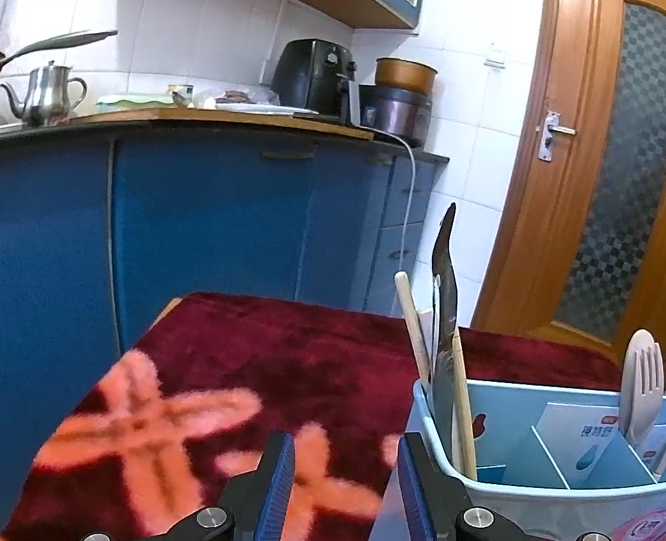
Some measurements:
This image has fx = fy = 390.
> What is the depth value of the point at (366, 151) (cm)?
It's roughly 102.4 cm from the lens.
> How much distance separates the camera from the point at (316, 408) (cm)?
Close to 27.3 cm.
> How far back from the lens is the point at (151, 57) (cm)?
The depth is 90.8 cm.
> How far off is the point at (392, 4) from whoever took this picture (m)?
I'd estimate 1.207 m.
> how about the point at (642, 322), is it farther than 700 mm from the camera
Yep
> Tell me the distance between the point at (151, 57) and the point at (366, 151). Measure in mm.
About 667 mm.
